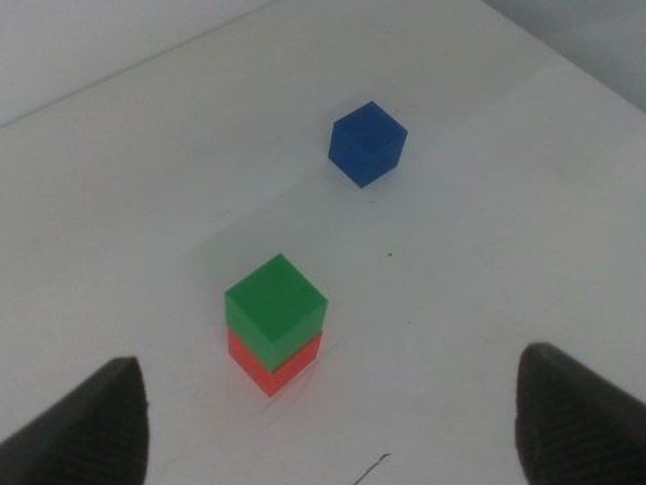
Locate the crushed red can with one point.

not visible

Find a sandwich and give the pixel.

no sandwich in this image

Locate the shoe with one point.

no shoe in view

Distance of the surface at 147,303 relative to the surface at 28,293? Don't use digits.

ten centimetres

